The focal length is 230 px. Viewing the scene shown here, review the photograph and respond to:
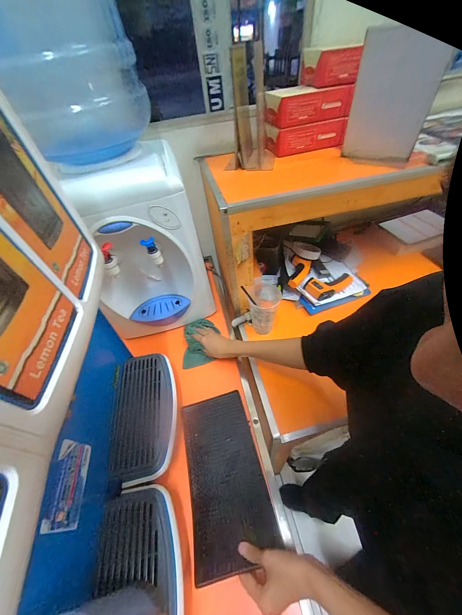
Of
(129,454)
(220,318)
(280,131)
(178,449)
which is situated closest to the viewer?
(129,454)

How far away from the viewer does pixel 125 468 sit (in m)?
0.426

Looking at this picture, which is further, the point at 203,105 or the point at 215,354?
the point at 203,105

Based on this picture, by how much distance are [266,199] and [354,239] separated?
56.4 centimetres

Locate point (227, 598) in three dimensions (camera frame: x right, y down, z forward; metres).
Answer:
(-0.006, 0.528, 0.416)

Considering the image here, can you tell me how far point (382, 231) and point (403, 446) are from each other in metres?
0.766

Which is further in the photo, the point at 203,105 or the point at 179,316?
the point at 203,105

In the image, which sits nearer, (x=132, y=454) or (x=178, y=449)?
(x=132, y=454)

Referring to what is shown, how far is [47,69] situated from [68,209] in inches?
11.62

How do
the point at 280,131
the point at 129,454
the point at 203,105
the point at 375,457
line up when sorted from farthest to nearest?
the point at 203,105
the point at 280,131
the point at 129,454
the point at 375,457

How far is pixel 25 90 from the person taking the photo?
1.352 feet

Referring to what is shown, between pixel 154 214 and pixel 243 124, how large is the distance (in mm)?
436

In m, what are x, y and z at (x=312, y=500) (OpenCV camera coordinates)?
(0.144, 0.342, 0.406)

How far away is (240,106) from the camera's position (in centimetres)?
62.6

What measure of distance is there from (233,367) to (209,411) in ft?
0.410

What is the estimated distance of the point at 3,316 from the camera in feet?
0.573

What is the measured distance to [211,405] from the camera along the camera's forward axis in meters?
0.561

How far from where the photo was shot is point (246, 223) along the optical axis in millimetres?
495

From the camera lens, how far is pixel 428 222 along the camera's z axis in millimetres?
872

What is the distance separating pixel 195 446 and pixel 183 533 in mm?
137

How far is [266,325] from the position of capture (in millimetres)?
637

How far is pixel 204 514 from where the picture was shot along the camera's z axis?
16.92 inches

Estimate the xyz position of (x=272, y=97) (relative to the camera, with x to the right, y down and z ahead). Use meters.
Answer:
(0.101, -0.518, 0.567)
